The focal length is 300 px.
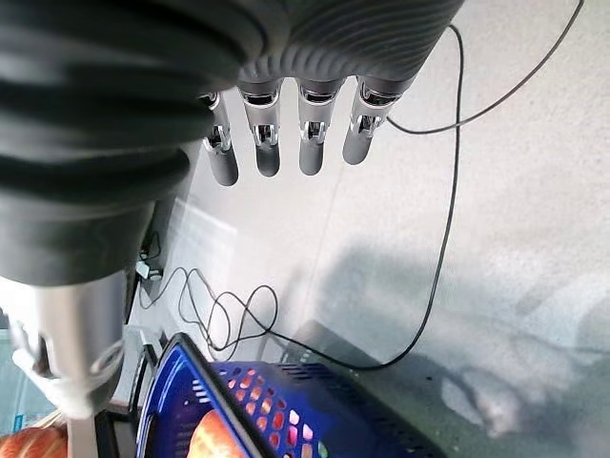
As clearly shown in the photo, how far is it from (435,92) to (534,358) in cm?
49.6

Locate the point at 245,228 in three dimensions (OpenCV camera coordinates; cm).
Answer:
(-15.7, -6.1, 104.8)

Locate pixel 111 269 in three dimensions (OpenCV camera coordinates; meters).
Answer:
(-0.037, 0.005, 0.062)

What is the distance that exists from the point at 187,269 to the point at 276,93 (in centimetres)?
133.2

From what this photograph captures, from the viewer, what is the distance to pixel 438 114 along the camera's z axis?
0.588m

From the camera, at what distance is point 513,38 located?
20.33 inches

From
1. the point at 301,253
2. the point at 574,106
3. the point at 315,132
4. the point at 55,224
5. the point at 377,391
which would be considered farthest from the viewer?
the point at 301,253

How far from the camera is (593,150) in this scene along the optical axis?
1.368ft

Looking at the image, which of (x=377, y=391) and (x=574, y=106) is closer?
(x=574, y=106)

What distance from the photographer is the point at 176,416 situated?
517mm

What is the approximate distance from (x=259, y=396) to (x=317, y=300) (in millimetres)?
358

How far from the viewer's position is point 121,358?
3.12 inches

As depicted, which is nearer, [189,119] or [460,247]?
[189,119]

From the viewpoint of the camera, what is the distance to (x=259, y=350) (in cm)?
86.2

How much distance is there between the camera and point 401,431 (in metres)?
0.490

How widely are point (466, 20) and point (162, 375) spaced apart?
848 millimetres

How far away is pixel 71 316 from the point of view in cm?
6.1

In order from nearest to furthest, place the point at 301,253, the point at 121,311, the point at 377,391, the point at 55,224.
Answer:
the point at 55,224, the point at 121,311, the point at 377,391, the point at 301,253

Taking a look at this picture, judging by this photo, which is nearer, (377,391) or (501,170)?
(501,170)

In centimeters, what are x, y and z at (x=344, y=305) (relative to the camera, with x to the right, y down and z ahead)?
(11.8, 13.1, 66.3)

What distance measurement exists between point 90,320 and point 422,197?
0.605m

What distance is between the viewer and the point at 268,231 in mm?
937

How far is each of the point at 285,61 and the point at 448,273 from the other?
1.721 ft
